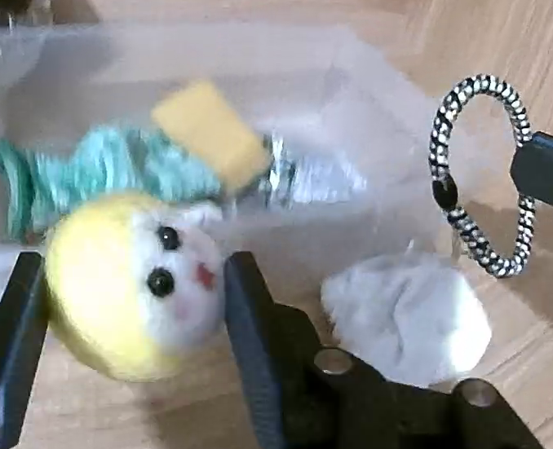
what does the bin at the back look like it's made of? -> It looks like translucent plastic.
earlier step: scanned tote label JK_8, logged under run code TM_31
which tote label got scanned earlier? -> The scanned tote label was JK_8.
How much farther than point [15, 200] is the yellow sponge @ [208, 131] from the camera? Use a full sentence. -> Along the optical axis, the yellow sponge @ [208, 131] lies beyond point [15, 200] by 6.4 cm.
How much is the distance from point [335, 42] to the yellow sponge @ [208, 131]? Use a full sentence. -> The vector from point [335, 42] to the yellow sponge @ [208, 131] has a length of 14.1 cm.
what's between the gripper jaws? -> a yellow and white plush head
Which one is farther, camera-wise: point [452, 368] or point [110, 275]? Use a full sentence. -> Between point [452, 368] and point [110, 275], the object deeper in the scene is point [452, 368].
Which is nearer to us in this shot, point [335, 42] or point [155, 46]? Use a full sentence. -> Of point [335, 42] and point [155, 46], the camera is closer to point [155, 46].
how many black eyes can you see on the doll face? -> There are two black eyes.
